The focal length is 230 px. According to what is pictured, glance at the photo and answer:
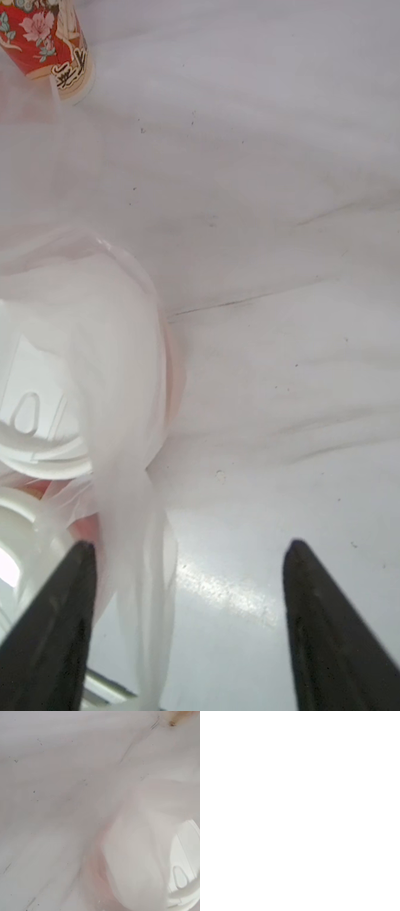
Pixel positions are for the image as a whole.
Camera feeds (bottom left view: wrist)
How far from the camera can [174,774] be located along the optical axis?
41.8 cm

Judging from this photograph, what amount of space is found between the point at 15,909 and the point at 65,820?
12.7cm

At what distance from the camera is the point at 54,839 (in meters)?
0.339

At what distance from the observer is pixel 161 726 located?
44.5 centimetres

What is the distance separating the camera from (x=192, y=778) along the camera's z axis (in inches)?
16.74

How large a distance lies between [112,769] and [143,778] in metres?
0.057

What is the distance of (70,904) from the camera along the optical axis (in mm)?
318

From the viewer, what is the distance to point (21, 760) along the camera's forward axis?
364mm

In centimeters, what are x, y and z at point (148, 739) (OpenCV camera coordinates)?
(9.2, -12.7, 42.8)

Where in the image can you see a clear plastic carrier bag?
(140, 899)

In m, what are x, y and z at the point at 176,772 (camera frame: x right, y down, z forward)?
(0.146, -0.068, 0.421)

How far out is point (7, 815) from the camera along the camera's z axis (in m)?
0.336

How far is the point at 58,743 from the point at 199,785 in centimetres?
26.4

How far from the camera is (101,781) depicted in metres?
0.382

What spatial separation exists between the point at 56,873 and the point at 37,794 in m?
0.111
